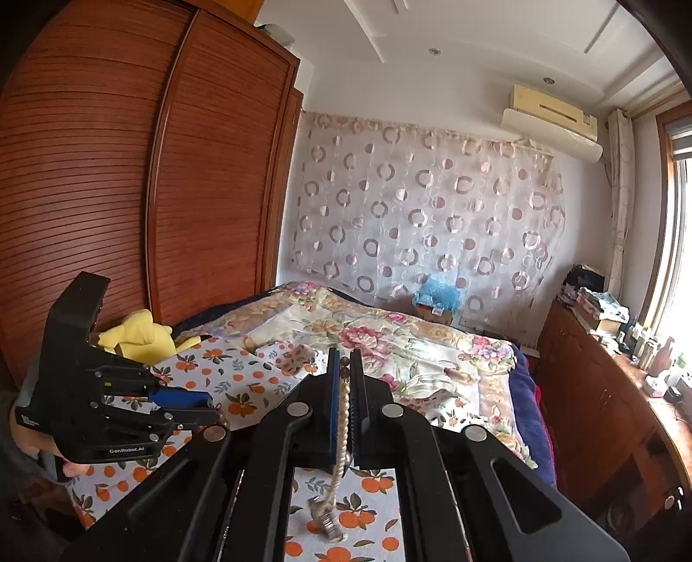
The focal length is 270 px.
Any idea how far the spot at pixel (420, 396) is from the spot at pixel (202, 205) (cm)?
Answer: roughly 115.6 cm
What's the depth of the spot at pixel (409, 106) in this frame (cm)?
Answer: roughly 177.7 cm
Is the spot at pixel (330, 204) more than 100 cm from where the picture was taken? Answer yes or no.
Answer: yes
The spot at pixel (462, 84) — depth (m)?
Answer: roughly 1.540 m
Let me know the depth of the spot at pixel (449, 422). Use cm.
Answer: roughly 66.1 cm
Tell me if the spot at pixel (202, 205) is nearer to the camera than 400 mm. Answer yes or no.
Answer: no
